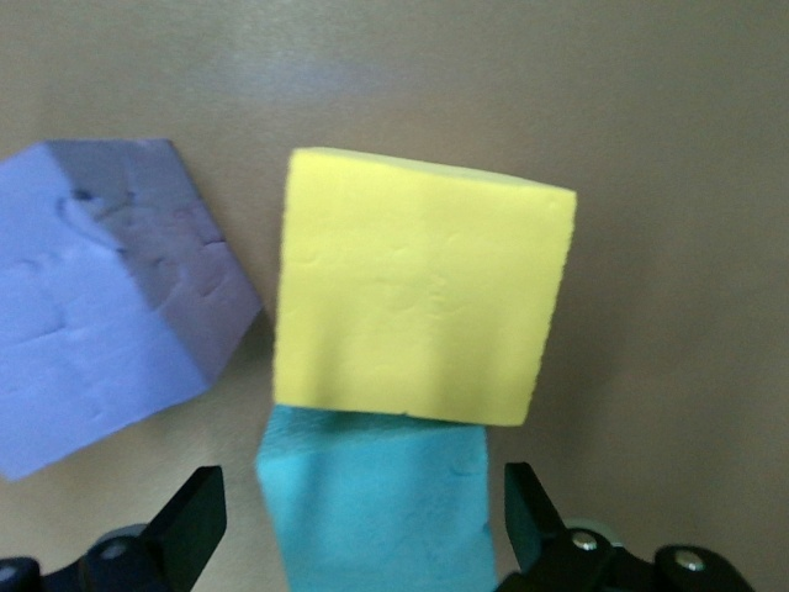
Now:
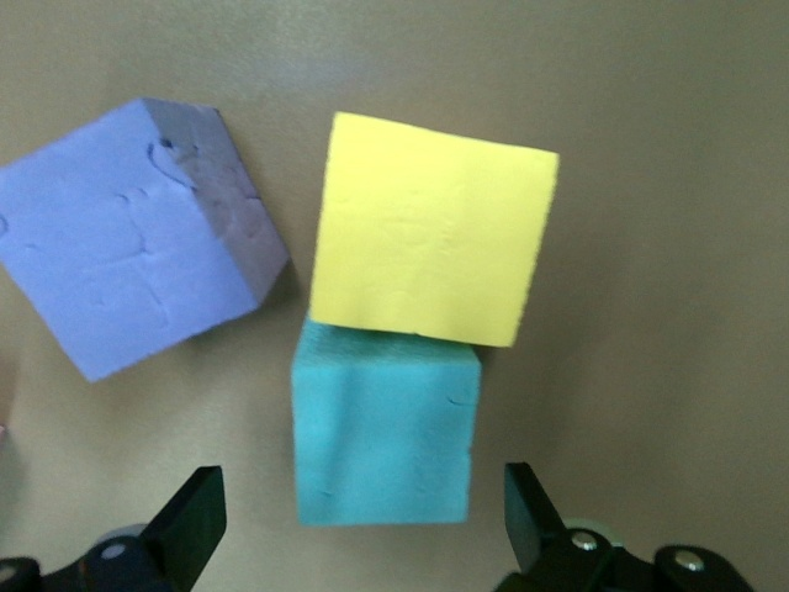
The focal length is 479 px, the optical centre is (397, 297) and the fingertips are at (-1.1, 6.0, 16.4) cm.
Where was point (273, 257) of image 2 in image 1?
[237, 313]
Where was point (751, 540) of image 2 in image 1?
out of view
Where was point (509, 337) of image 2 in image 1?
[522, 416]
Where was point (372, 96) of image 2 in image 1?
[351, 119]
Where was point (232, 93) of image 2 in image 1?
[186, 120]
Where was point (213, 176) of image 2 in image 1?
[156, 227]
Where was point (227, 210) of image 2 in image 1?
[173, 266]
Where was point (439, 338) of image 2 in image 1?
[435, 418]
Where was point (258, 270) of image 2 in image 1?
[213, 337]
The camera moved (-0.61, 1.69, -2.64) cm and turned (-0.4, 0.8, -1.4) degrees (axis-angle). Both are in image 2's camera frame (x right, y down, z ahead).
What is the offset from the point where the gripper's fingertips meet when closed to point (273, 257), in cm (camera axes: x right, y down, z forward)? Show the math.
Same point in image 1: (237, 313)
Lens distortion: small
With the camera's turn undone = (237, 313) rotated by (0.4, -0.8, 1.4) degrees = (229, 306)
Disparity in y = 306 − 257 = 49 px
Pixels from centre = 306 − 297 = 9 px
Depth = (focal length × move down − pixels from centre × move ahead) / disparity = (479 × 1.69 − 9 × (-2.64)) / 49 = (809.51 − (-23.76)) / 49 = 833.27 / 49 = 17.0 cm
Right of the camera = (x − centre x) × depth / focal length = (273 − 397) × 17.0 / 479 = -4.4 cm
Down from the camera = (y − centre y) × depth / focal length = (257 − 297) × 17.0 / 479 = -1.4 cm
Offset = (right, down, depth) − fingertips = (-4.4, -1.4, 17.0) − (-1.1, 6.0, 16.4) = (-3.3, -7.4, 0.6) cm
Between the fingers? no
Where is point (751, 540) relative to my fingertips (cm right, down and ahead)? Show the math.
Same point in image 1: out of view, so can't triangulate
Depth by eye ≈ 25.1 cm
Right of the camera ≈ 18.8 cm
Down from the camera ≈ 12.9 cm
Offset = (right, down, depth) − fingertips = (18.8, 12.9, 25.1) − (-1.1, 6.0, 16.4) = (19.9, 6.9, 8.7) cm
Between the fingers? no
